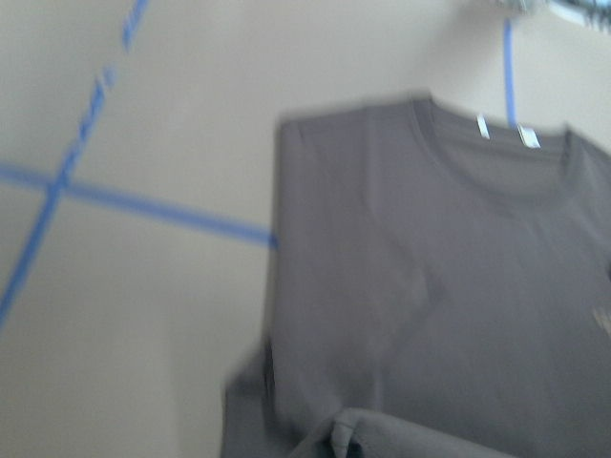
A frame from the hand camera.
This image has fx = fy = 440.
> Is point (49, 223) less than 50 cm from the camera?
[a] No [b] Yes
[b]
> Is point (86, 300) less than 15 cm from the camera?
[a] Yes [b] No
[b]
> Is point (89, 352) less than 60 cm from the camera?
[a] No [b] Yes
[b]
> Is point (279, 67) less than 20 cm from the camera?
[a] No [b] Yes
[a]
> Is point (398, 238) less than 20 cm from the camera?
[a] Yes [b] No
[b]
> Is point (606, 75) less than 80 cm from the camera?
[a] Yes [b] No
[a]
